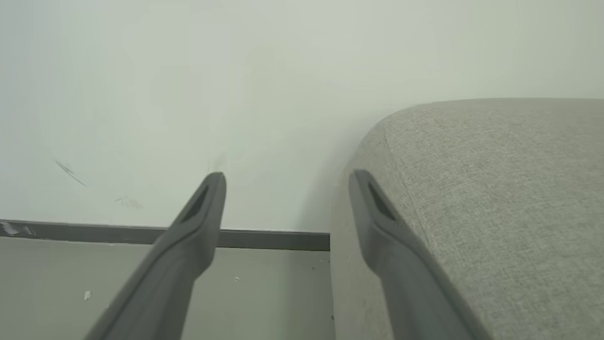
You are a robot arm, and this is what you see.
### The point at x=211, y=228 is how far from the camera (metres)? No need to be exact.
About 0.09 metres

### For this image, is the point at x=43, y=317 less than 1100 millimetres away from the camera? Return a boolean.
True

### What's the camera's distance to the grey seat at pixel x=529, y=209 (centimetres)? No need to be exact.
About 18 centimetres

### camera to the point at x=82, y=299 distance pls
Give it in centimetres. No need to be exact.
About 46 centimetres

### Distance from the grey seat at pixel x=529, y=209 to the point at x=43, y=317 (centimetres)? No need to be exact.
About 62 centimetres

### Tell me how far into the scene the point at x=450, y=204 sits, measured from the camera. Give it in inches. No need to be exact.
About 8 inches

